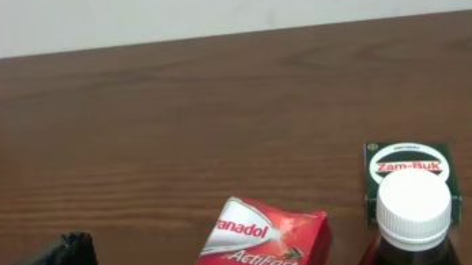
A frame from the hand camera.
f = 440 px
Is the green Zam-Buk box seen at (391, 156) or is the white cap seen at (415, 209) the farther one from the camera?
Looks like the green Zam-Buk box.
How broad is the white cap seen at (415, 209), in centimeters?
Best guess: 3 cm.
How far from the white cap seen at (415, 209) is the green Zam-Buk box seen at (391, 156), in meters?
roughly 0.15 m
